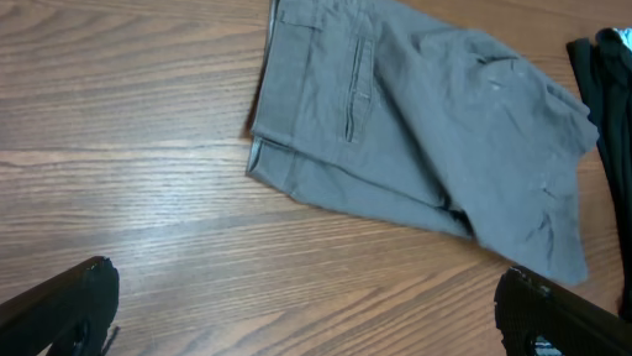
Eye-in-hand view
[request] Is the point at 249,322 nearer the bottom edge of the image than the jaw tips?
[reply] yes
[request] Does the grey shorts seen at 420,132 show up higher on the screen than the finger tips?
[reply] yes
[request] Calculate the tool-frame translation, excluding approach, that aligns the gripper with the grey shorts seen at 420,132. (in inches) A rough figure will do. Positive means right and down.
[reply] 5, 5
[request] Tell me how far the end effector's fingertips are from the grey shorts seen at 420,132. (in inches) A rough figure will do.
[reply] 16
